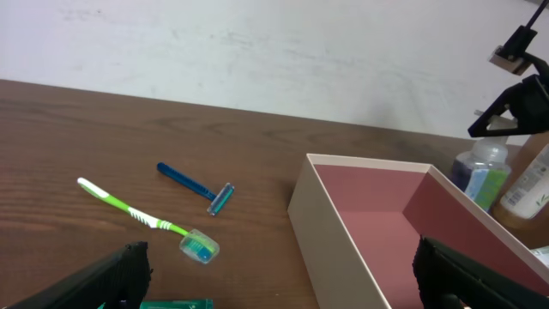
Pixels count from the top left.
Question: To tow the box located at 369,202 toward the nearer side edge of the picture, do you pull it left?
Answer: no

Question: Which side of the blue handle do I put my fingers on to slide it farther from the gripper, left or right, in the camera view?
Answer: right

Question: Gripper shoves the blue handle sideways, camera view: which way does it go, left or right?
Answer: left

